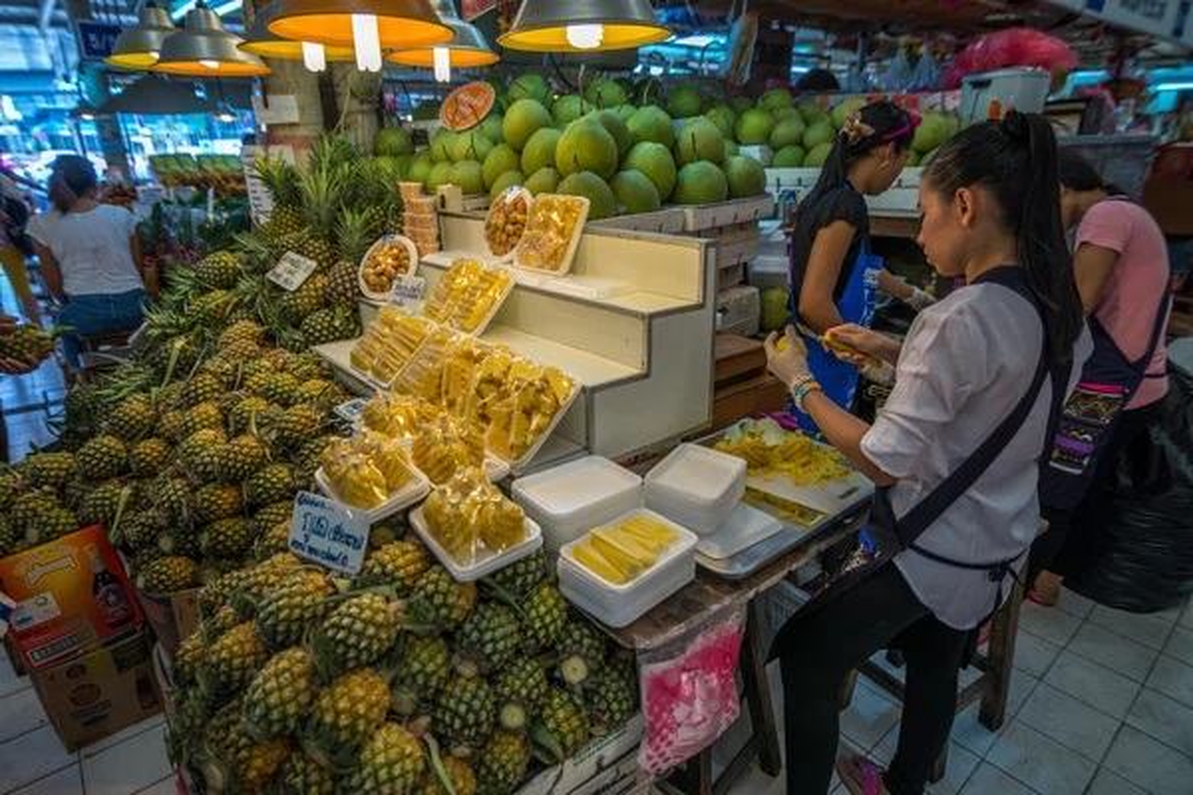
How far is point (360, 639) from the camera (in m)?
1.460
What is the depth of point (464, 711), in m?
1.496
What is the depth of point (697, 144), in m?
3.186
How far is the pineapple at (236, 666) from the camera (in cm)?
155.8
